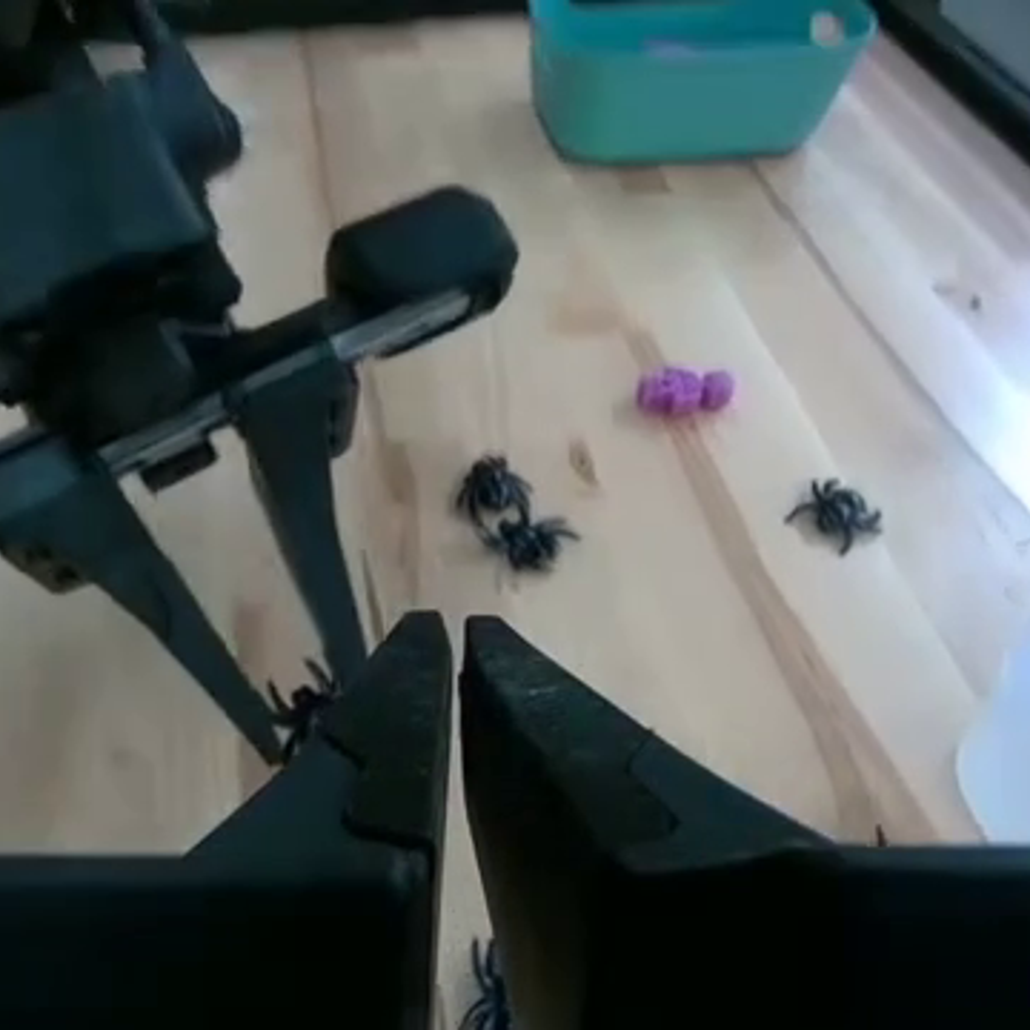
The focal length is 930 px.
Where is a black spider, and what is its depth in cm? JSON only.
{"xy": [839, 513], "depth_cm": 31.6}
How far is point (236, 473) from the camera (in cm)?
33.3
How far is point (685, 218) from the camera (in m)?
0.430
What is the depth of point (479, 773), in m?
0.091
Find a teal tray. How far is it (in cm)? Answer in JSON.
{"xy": [693, 81], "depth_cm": 42.1}
